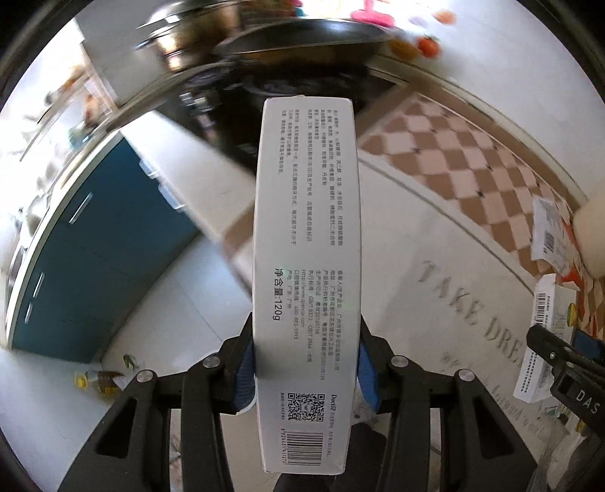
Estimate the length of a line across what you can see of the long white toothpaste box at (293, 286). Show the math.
Real size ~ 4.6 cm
Edge pixels: (252, 286), (360, 286)
Apparent size = 360 - 252 = 108 px
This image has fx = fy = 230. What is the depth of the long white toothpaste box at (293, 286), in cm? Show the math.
Depth = focal length * real size / apparent size = 230 * 4.6 / 108 = 9.8 cm
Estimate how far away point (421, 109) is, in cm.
42.0
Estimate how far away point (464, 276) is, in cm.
27.0
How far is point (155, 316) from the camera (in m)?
1.097
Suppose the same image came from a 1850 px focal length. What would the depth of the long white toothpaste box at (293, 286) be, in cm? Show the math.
Depth = focal length * real size / apparent size = 1850 * 4.6 / 108 = 78.8 cm
